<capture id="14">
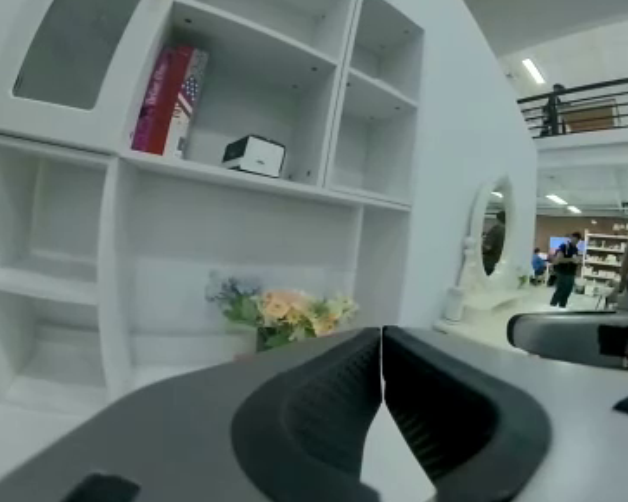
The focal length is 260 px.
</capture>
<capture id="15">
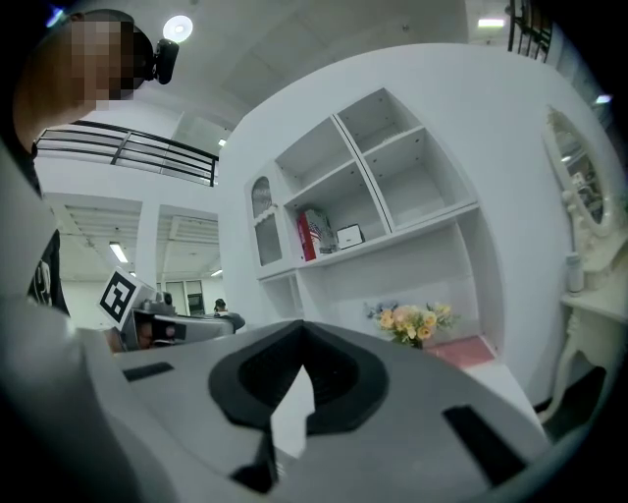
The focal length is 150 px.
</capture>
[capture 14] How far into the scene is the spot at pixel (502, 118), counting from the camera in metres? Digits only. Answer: 1.32
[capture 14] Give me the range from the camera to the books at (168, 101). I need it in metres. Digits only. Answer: 0.48
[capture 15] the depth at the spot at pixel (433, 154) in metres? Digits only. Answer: 0.40
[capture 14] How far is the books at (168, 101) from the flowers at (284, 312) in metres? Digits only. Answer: 0.50
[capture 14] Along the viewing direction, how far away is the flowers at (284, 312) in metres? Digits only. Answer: 0.55
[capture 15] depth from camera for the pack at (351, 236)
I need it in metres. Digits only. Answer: 0.52
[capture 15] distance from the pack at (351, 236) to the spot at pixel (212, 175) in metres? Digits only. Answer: 2.63
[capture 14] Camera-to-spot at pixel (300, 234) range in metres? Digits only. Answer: 0.85
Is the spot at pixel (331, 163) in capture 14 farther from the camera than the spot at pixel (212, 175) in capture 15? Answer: no
